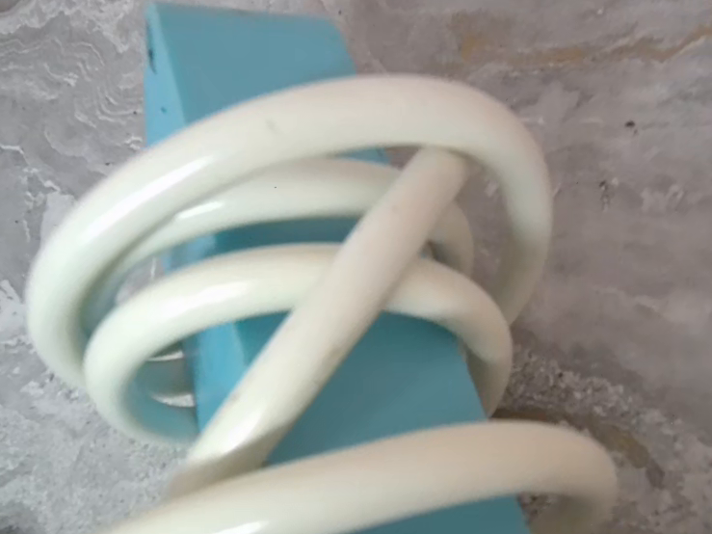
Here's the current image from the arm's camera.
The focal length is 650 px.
- the surface at [674, 231] camera distance: 11.9 cm
- the surface at [674, 148] observed depth: 12.3 cm
- camera range gap the surface at [566, 324] over the surface at [244, 487]: 5.9 cm
- distance from camera to the surface at [680, 2]: 13.2 cm
- the surface at [674, 148] / the surface at [244, 487] distance: 10.2 cm
- sensor-to-surface at [111, 387] distance: 9.1 cm
